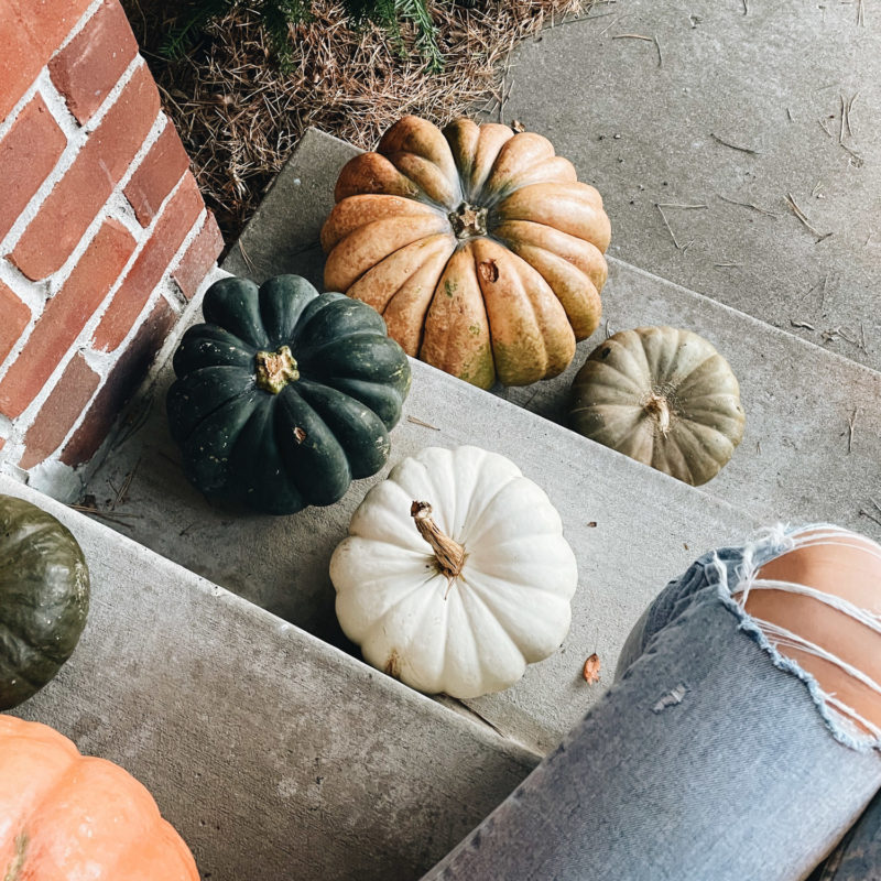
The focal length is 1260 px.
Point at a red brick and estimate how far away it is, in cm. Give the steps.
Location: (88, 181)
Opposite edges: (26, 275), (152, 77)
Span in pixels = √((152 - 26)² + (275 - 77)²) = 235 px
Physical span ≈ 18.8 cm
Distance = focal length · physical span / span in pixels = 1260 · 18.8 / 235 = 100.8 cm
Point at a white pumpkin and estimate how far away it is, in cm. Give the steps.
Location: (454, 574)
Opposite edges: (452, 695), (458, 448)
Span in pixels = √((458 - 452)² + (695 - 448)²) = 247 px
Physical span ≈ 21.2 cm
Distance = focal length · physical span / span in pixels = 1260 · 21.2 / 247 = 108.1 cm
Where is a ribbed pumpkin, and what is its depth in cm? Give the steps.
Location: (471, 248)
Opposite edges: (344, 169), (595, 327)
Span in pixels = √((595 - 344)² + (327 - 169)²) = 297 px
Physical span ≈ 30.8 cm
Distance = focal length · physical span / span in pixels = 1260 · 30.8 / 297 = 130.7 cm
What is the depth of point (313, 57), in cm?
168.9
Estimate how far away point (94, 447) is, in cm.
117.0
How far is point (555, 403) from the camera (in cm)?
145.2
